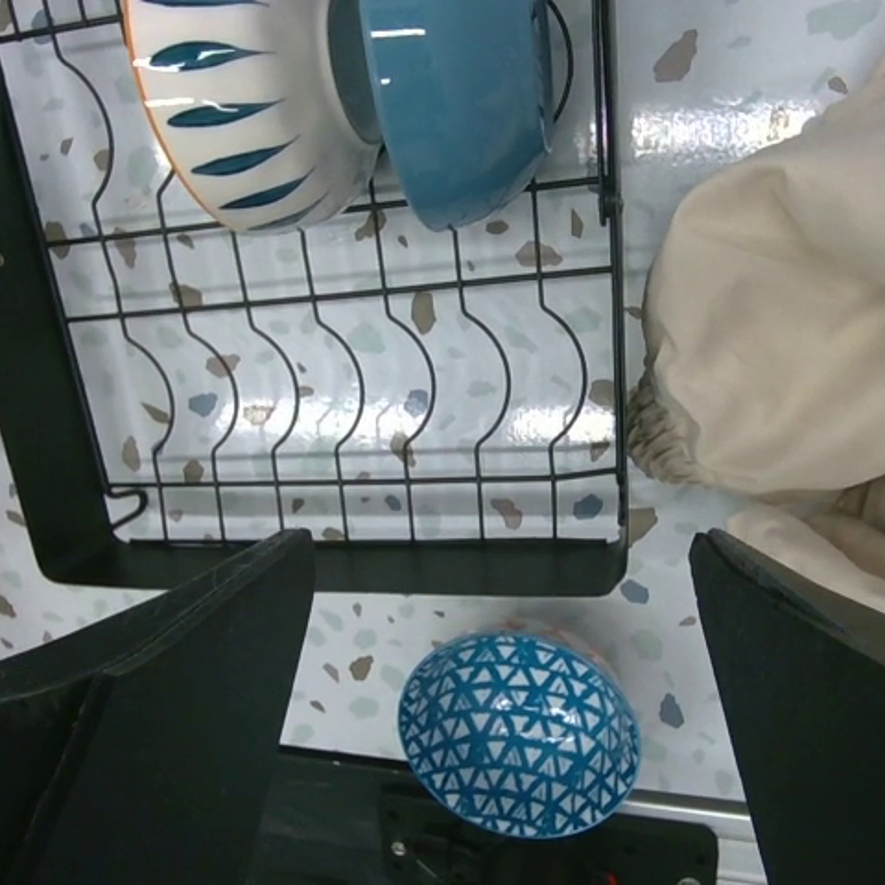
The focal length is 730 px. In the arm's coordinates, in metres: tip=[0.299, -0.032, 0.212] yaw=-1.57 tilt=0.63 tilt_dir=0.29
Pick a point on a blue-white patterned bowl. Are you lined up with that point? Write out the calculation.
Blue-white patterned bowl: at (520, 734)
Going straight down, the gripper lands at: (592, 374)
Offset right in the picture ≈ -0.030 m
Offset up in the picture ≈ -0.197 m
Picture right, in the arm's axes = (cos(yaw), sin(yaw)) = (cos(-1.57), sin(-1.57)) = (0.001, -1.000)
Picture up, in the arm's axes = (-sin(yaw), cos(yaw)) = (1.000, 0.001)
Move = offset right × picture right + offset up × picture up = -0.030 × (0.001, -1.000) + (-0.197) × (1.000, 0.001) = (-0.197, 0.030) m
Target = tip + move = (0.299, -0.032) + (-0.197, 0.030) = (0.102, -0.002) m
Length of the move = √((-0.197)² + 0.030²) = 0.199 m
Lined up (within 0.02 m)? 0.199 ≥ 0.02, so no
